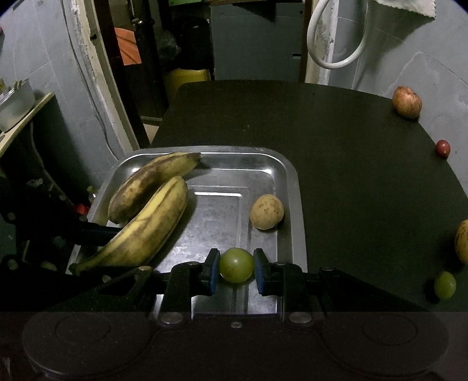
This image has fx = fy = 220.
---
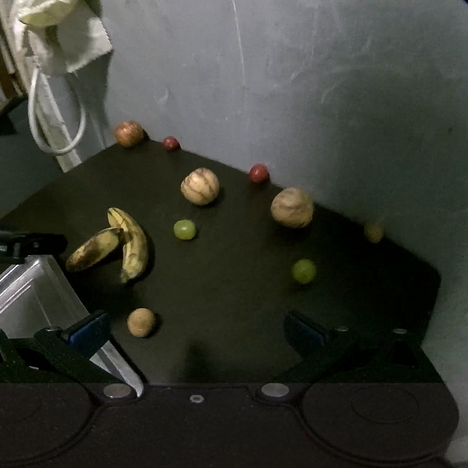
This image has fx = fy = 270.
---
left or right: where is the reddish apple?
left

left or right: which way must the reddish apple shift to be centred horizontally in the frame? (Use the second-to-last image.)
left

